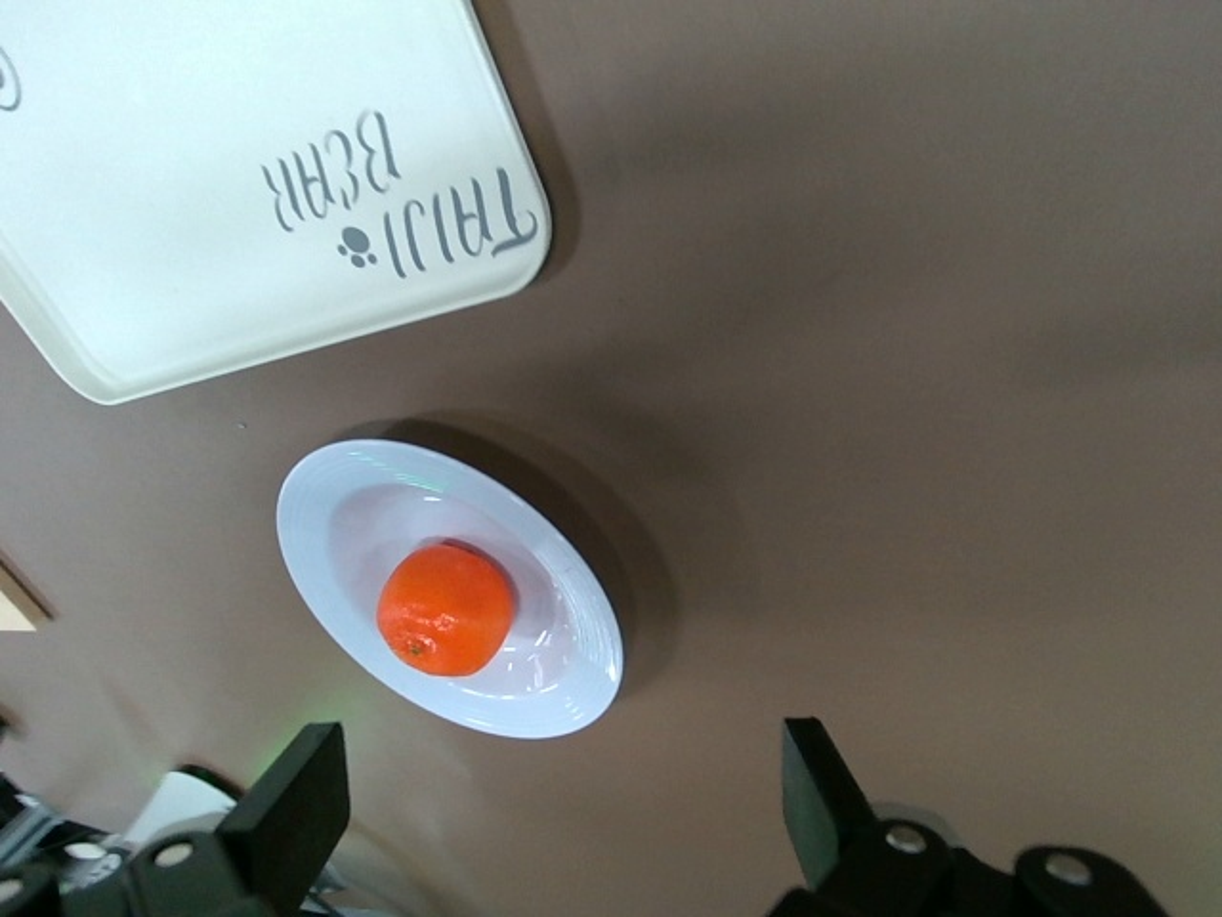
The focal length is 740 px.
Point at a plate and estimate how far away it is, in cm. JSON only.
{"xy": [363, 501], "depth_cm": 41.1}
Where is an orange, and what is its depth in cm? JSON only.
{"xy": [447, 600], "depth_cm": 39.2}
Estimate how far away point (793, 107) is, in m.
0.25
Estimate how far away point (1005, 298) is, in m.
0.25
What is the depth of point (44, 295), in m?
0.44
